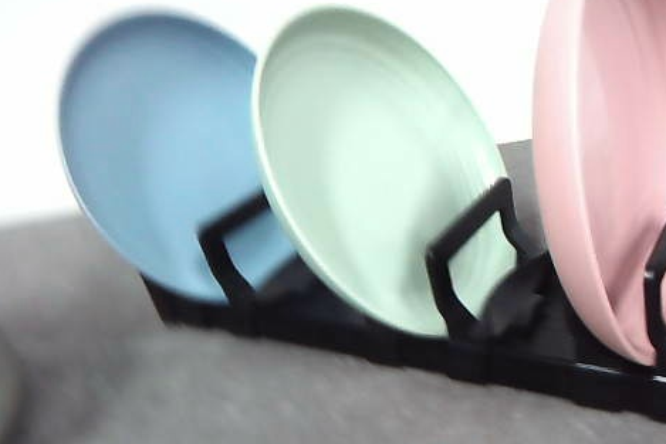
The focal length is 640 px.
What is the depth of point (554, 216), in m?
0.252
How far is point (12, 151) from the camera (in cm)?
73.9
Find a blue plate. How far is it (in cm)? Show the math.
Position in the image: (149, 138)
Edges: (159, 13), (159, 282)
Apparent span = 282 - 13 = 269 px
Physical span: about 18.7 cm
Depth = focal length * physical span / apparent span = 640 * 18.7 / 269 = 44.5 cm
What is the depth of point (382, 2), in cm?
63.0
